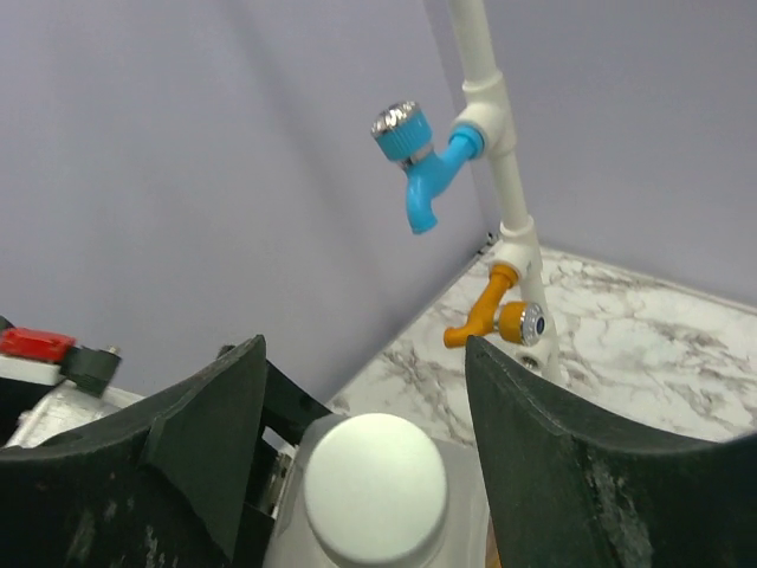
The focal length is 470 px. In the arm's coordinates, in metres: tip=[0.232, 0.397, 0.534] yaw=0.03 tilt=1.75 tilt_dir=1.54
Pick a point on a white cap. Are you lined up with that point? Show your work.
White cap: at (374, 484)
Spot straight below the gripper: below the picture
Offset right in the picture: about 0.000 m
Offset up in the picture: about -0.040 m (measured parallel to the ground, though from here the point appears above the landing spot)
Picture right, in the arm's axes = (cos(yaw), sin(yaw)) = (cos(0.03), sin(0.03)) = (1.000, 0.030)
Picture up, in the arm's axes = (-sin(yaw), cos(yaw)) = (-0.030, 1.000)
Move = offset right * picture right + offset up * picture up = 0.000 * (1.000, 0.030) + (-0.040) * (-0.030, 1.000) = (0.001, -0.040) m
New position = tip + move = (0.232, 0.397) + (0.001, -0.040) = (0.233, 0.357) m
Length of the move = sqrt(0.001^2 + (-0.040)^2) = 0.040 m
Lined up (within 0.02 m)? 0.040 >= 0.02, so no
